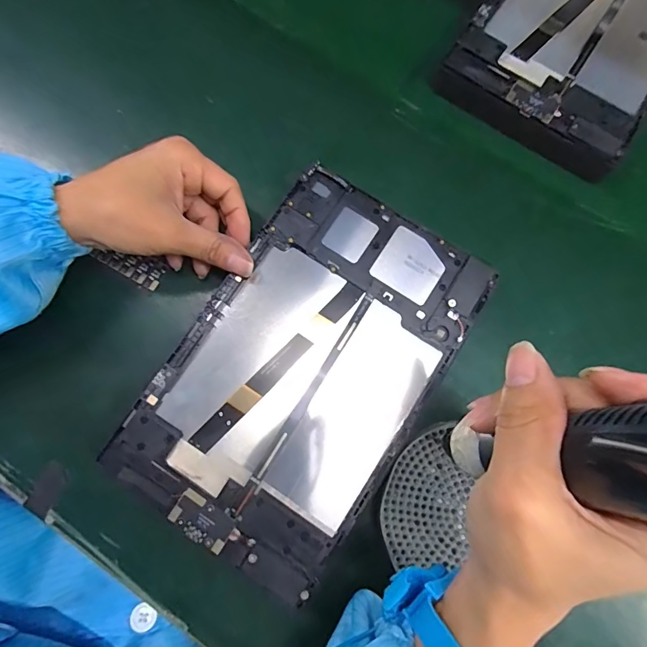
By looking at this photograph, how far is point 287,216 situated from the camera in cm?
28.1

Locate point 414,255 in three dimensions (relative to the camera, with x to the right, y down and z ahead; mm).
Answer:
(61, -46, 280)

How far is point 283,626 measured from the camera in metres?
0.26

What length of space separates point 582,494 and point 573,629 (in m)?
0.20

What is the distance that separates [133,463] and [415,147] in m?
0.29

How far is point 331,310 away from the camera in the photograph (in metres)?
0.27

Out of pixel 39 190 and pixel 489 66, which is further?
pixel 489 66

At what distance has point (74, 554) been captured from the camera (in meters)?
0.30

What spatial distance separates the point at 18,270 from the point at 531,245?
13.51 inches

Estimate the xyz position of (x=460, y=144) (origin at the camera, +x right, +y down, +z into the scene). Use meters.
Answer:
(0.106, -0.138, 0.324)

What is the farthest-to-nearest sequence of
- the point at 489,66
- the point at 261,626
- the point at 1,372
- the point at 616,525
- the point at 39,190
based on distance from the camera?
the point at 489,66 > the point at 1,372 > the point at 261,626 > the point at 39,190 > the point at 616,525

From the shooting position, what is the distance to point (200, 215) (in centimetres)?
28.8

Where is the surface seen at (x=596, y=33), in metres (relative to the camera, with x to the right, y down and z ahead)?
(0.213, -0.227, 0.329)

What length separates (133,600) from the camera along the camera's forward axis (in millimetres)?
325

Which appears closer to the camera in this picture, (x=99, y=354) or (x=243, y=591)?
(x=243, y=591)

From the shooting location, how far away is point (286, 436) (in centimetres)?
25.3

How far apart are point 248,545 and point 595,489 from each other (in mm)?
185

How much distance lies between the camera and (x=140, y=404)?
0.26 metres

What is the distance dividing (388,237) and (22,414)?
0.915 feet

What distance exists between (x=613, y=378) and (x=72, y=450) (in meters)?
0.31

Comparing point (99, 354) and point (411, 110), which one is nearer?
point (99, 354)

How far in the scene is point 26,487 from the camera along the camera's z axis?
0.27 meters

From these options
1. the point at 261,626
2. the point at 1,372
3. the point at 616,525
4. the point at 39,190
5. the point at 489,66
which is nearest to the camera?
the point at 616,525
